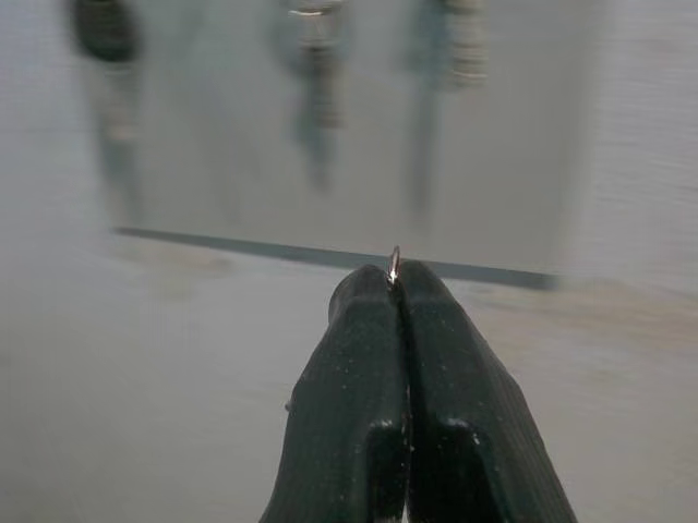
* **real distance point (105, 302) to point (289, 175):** 214 millimetres
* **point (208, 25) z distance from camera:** 238 millimetres
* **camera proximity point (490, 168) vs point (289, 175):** Point (490, 168)
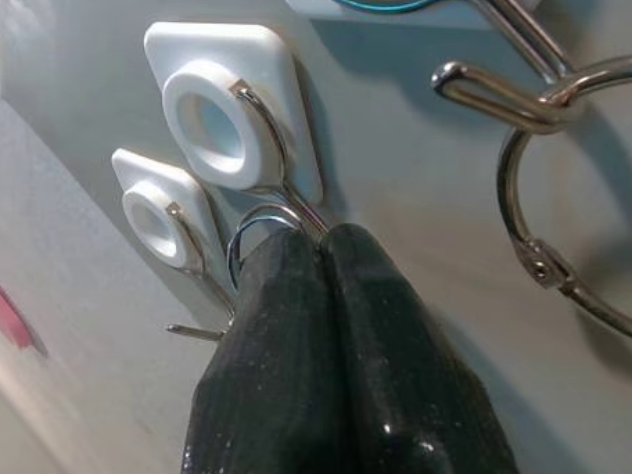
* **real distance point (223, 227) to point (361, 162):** 61 millimetres
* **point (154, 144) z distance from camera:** 157 millimetres
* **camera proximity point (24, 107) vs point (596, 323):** Point (596, 323)
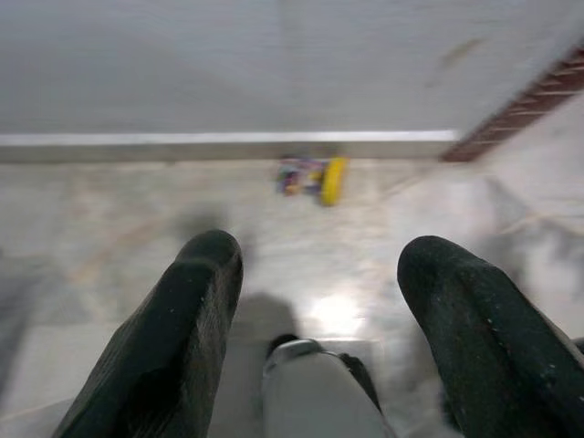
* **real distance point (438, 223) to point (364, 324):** 226 millimetres
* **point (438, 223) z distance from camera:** 676 millimetres
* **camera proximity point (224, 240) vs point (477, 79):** Point (224, 240)
